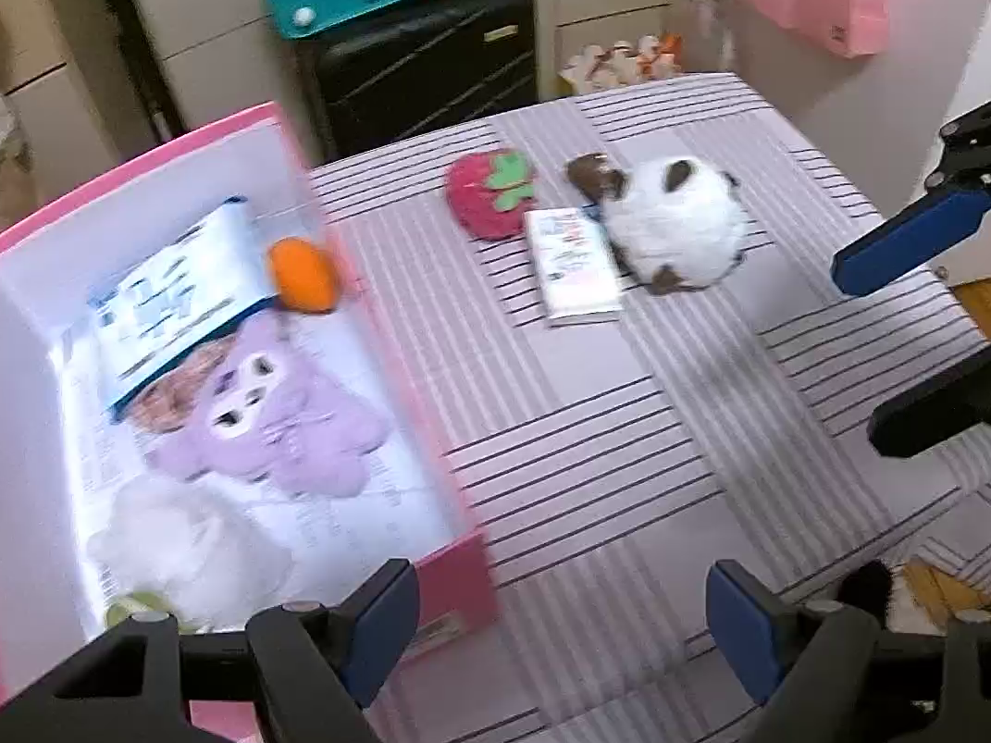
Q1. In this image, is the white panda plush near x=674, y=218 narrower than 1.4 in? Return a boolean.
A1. false

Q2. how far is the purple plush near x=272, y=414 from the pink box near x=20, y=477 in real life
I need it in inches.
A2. approx. 5.7 in

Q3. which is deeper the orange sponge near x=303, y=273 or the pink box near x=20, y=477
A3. the orange sponge

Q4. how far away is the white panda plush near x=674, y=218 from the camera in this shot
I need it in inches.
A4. approx. 14.2 in

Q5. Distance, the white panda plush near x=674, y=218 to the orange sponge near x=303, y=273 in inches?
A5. approx. 8.2 in

